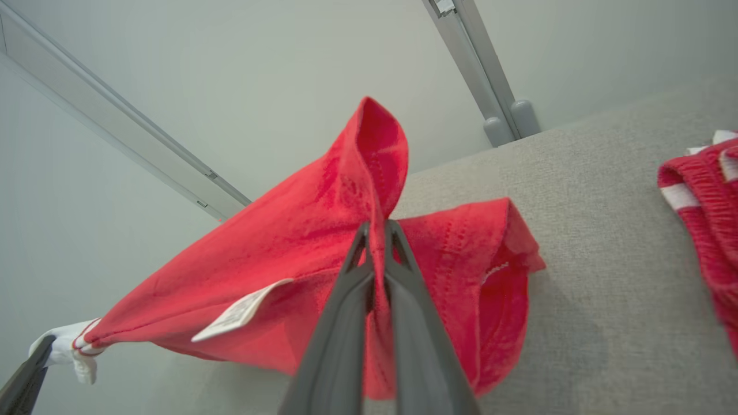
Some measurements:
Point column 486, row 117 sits 60.7cm from the camera.
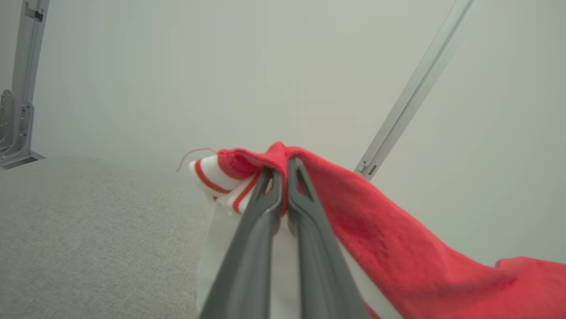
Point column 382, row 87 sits 62.5cm from the camera.
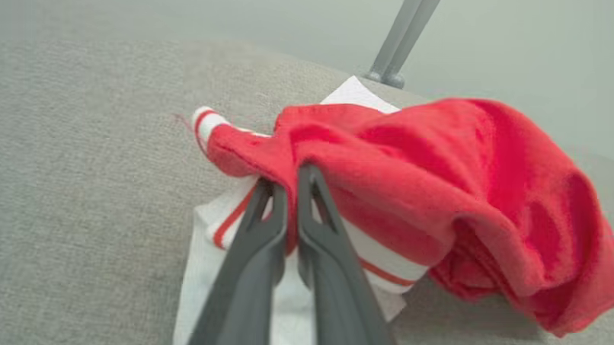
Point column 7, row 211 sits 16.9cm from the camera.
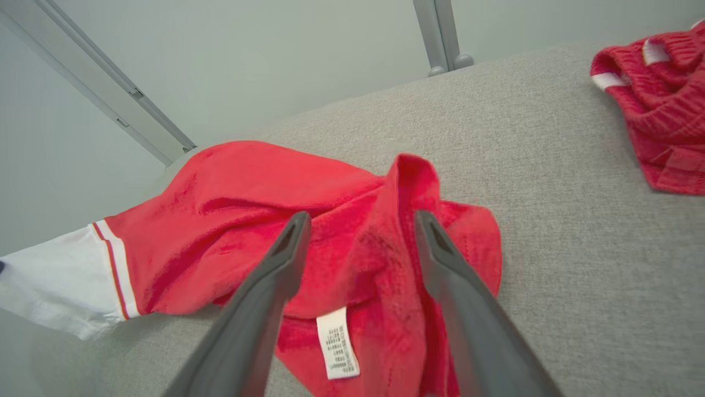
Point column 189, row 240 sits 24.0cm from the camera.
